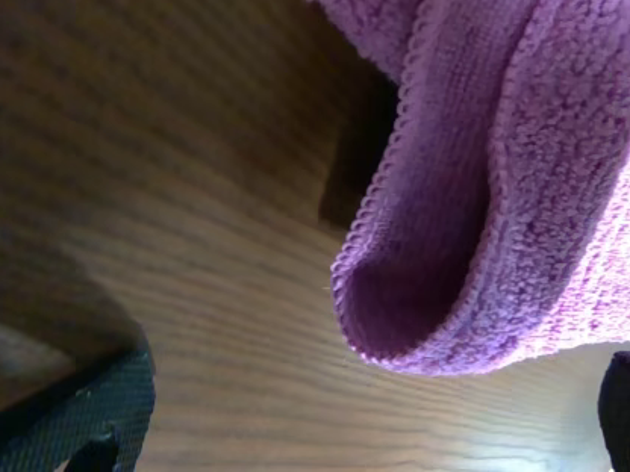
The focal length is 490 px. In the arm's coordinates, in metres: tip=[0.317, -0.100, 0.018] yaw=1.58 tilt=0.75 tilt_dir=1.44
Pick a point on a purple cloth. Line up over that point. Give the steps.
Purple cloth: at (573, 43)
Where the gripper would land: (344, 356)
Error right in the image ≈ 0.045 m
Error up in the image ≈ 0.058 m
Image right, in the arm's axes = (cos(yaw), sin(yaw)) = (cos(1.58), sin(1.58)) = (-0.009, 1.000)
Image up, in the arm's axes = (-sin(yaw), cos(yaw)) = (-1.000, -0.009)
Move = error right × image right + error up × image up = 0.045 × (-0.009, 1.000) + 0.058 × (-1.000, -0.009) = (-0.058, 0.044) m
Target = tip + move = (0.317, -0.100) + (-0.058, 0.044) = (0.259, -0.056) m
Length of the move = √((-0.058)² + 0.044²) = 0.073 m
Lined up to begin with (within 0.02 m)? 0.073 ≥ 0.02, so no
